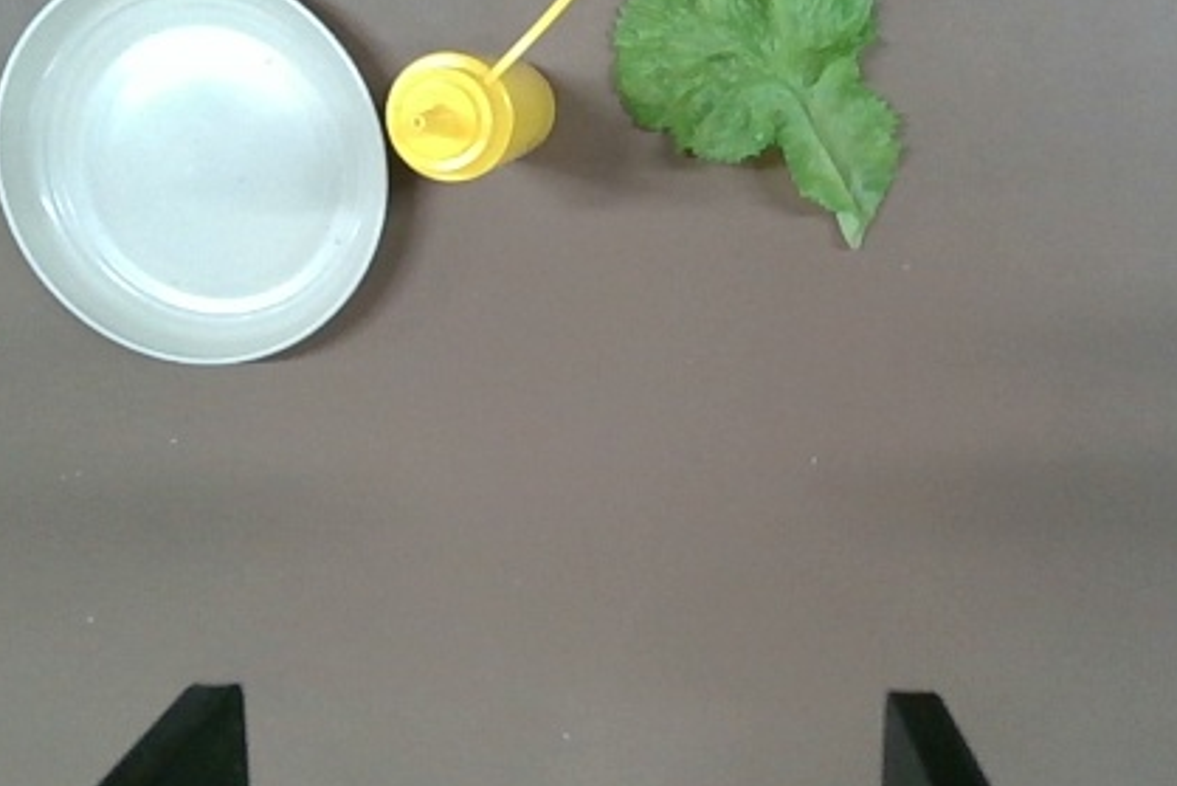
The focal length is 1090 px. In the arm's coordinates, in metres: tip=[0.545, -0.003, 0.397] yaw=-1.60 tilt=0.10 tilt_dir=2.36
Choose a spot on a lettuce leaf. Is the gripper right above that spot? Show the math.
Lettuce leaf: at (747, 21)
Spot straight below the gripper: (669, 291)
Gap right in the image ≈ 0.038 m
Gap up in the image ≈ 0.131 m
Image right, in the arm's axes = (cos(yaw), sin(yaw)) = (cos(-1.60), sin(-1.60)) = (-0.029, -1.000)
Image up, in the arm's axes = (-sin(yaw), cos(yaw)) = (1.000, -0.029)
Move = gap right × image right + gap up × image up = 0.038 × (-0.029, -1.000) + 0.131 × (1.000, -0.029) = (0.130, -0.042) m
Target = tip + move = (0.545, -0.003) + (0.130, -0.042) = (0.675, -0.045) m
Length of the move = √(0.130² + (-0.042)²) = 0.137 m
Lined up (within 0.02 m)? 0.137 ≥ 0.02, so no
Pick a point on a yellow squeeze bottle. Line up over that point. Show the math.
Yellow squeeze bottle: at (466, 116)
Spot straight below the gripper: (669, 291)
Gap right in the image ≈ -0.067 m
Gap up in the image ≈ 0.088 m
Image right, in the arm's axes = (cos(yaw), sin(yaw)) = (cos(-1.60), sin(-1.60)) = (-0.029, -1.000)
Image up, in the arm's axes = (-sin(yaw), cos(yaw)) = (1.000, -0.029)
Move = gap right × image right + gap up × image up = -0.067 × (-0.029, -1.000) + 0.088 × (1.000, -0.029) = (0.090, 0.064) m
Target = tip + move = (0.545, -0.003) + (0.090, 0.064) = (0.635, 0.061) m
Length of the move = √(0.090² + 0.064²) = 0.110 m
Lined up before moving (within 0.02 m)? 0.110 ≥ 0.02, so no
